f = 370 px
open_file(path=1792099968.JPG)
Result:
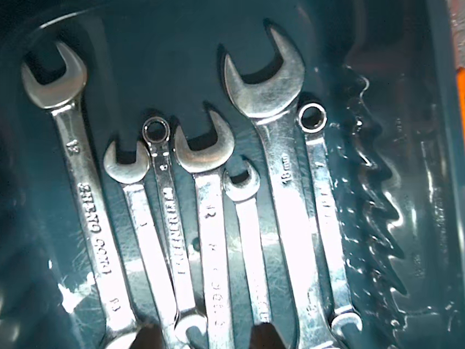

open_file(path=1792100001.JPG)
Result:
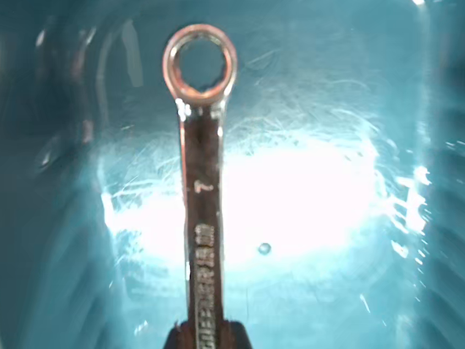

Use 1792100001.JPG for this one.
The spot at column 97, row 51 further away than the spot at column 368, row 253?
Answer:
nope
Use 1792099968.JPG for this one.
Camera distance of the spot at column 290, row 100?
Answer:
The spot at column 290, row 100 sits about 6.5 inches away.
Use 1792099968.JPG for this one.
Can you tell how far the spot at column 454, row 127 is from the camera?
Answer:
4.4 inches from the camera.
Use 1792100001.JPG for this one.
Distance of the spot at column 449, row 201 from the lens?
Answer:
6.3 inches, roughly.
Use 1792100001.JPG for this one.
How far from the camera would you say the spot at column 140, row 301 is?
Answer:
I'd say 6.7 inches.
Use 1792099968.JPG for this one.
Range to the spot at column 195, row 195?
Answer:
About 6.7 inches.
